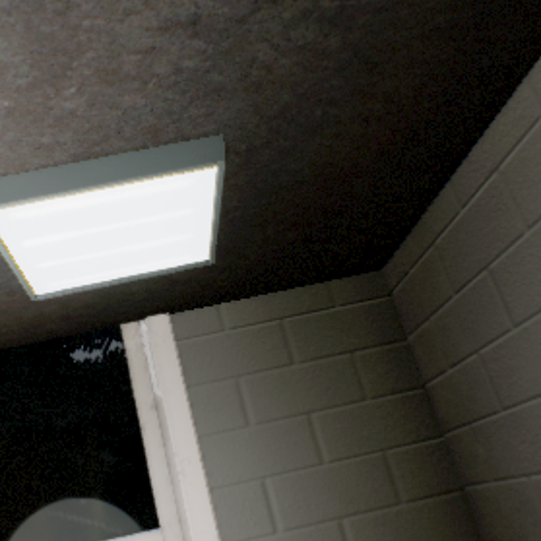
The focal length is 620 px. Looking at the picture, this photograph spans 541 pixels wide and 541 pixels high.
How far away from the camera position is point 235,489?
194 centimetres

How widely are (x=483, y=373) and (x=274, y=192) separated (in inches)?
30.4

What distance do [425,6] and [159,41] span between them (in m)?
0.45

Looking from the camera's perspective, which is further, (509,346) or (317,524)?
(317,524)

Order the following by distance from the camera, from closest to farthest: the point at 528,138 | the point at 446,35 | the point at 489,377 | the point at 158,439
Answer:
the point at 446,35 → the point at 528,138 → the point at 489,377 → the point at 158,439

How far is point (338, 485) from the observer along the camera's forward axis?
1990mm

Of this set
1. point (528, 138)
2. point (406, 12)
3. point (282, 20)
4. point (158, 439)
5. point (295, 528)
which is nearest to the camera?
point (282, 20)

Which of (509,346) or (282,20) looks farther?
(509,346)

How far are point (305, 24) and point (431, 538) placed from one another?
62.6 inches

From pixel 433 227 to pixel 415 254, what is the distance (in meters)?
0.16

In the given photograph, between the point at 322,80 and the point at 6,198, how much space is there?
0.64m

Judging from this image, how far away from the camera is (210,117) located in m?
1.19

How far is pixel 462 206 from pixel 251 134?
2.29 ft

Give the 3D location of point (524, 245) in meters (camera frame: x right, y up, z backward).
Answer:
(0.56, 0.05, -1.51)

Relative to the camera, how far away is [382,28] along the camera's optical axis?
1115mm

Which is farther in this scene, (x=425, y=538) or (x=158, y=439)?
(x=158, y=439)

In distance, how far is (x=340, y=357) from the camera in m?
2.16

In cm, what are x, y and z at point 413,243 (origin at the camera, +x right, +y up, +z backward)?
(43, 8, -203)

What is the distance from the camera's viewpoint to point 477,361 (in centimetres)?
180

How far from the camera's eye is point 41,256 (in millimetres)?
1388

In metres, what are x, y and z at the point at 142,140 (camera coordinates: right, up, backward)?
(-0.25, 0.25, -1.19)

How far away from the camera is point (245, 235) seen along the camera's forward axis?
172 cm

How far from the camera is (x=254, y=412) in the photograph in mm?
2045
